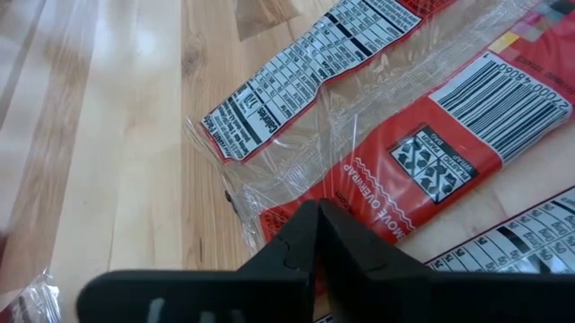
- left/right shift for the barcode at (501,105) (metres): right 0.054
